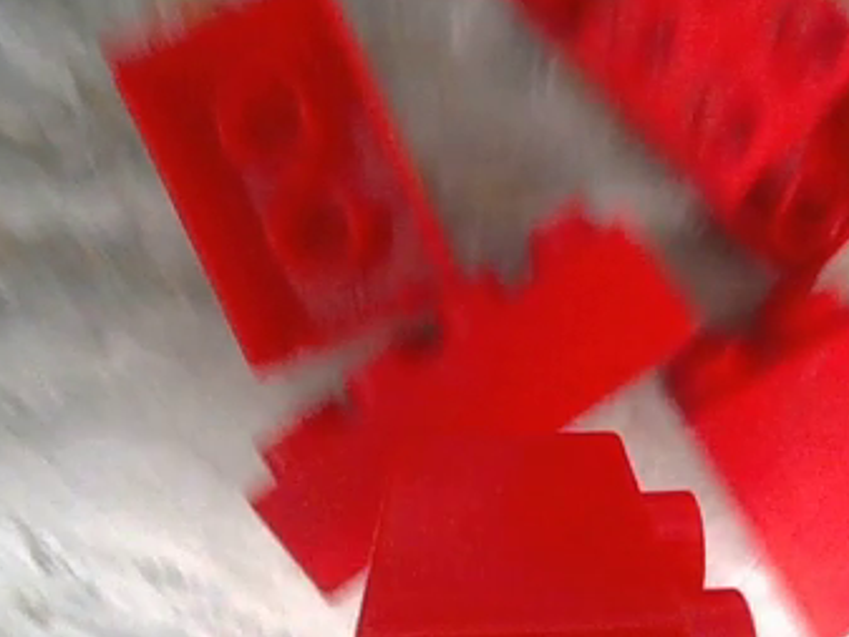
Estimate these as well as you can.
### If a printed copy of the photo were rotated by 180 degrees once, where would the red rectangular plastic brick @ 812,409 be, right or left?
left

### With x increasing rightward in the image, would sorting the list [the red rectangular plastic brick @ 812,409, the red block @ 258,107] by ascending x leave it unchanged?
no

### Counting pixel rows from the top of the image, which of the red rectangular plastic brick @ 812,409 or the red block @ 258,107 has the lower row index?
the red block

